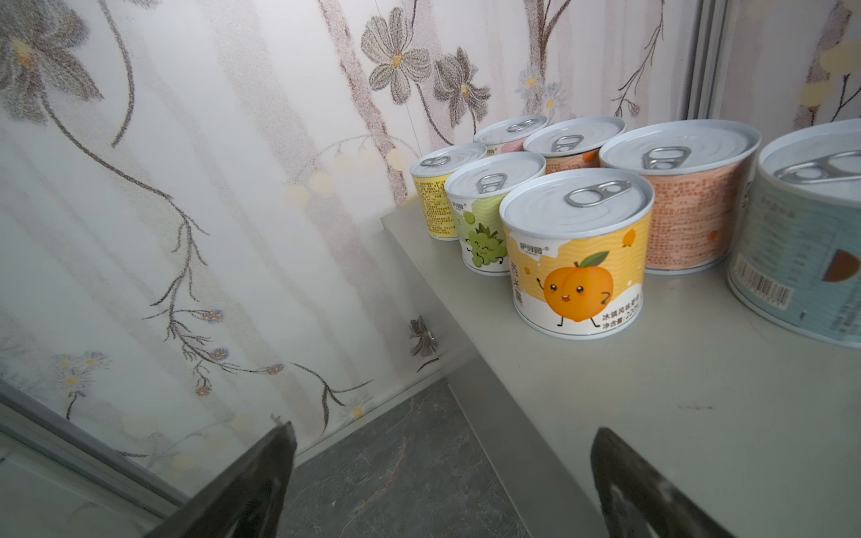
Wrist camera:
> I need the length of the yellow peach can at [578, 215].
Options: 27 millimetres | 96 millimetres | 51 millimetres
96 millimetres
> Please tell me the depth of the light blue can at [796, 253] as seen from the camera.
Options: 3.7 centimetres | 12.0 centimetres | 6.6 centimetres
12.0 centimetres
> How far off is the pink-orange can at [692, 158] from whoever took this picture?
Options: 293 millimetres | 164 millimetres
164 millimetres
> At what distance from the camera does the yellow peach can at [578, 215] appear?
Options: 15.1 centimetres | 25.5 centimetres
15.1 centimetres
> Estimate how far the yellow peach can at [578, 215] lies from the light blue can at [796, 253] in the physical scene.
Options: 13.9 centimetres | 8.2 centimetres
8.2 centimetres
